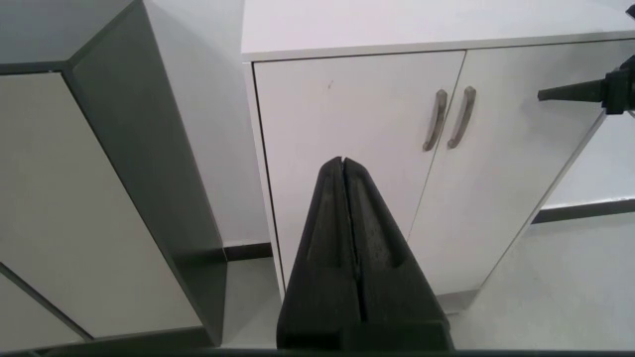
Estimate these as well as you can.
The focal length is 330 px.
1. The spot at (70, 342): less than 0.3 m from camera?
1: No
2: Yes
1
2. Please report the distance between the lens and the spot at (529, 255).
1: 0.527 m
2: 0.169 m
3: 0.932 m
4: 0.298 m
3
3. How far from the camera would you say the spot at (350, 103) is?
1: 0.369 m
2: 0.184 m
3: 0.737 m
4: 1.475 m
1
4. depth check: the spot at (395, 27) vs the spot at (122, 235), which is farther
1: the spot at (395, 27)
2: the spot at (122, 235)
2
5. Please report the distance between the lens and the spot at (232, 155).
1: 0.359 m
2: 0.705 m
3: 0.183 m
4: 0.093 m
2
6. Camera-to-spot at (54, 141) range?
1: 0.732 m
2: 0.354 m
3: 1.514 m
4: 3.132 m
2
